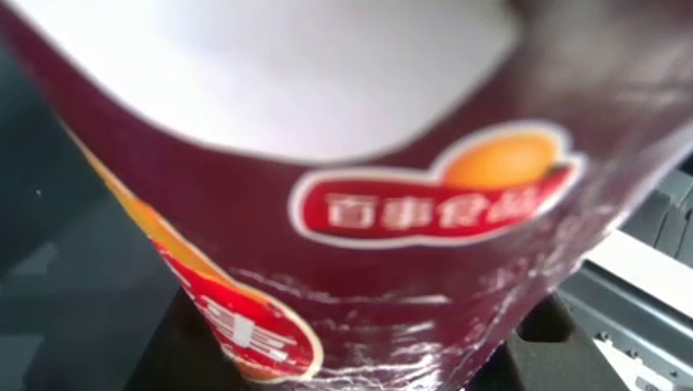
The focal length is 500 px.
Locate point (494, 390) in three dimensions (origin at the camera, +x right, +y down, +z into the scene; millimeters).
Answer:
(24, 32, 83)

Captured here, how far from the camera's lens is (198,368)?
0.248 feet

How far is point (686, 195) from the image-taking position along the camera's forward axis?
51.9 centimetres

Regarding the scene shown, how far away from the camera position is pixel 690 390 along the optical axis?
1.301 ft

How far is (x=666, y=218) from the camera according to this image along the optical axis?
0.500 meters

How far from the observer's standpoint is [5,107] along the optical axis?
24.7 centimetres

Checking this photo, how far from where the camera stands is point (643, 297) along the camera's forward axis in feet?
1.459

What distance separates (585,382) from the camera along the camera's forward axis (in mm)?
77

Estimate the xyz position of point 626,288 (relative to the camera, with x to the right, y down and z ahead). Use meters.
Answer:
(0.246, 0.082, 0.450)

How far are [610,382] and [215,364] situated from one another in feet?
0.200

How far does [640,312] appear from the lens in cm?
44.1

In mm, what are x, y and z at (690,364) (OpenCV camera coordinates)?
(286, 141, 425)

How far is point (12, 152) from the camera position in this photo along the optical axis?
23.6 cm
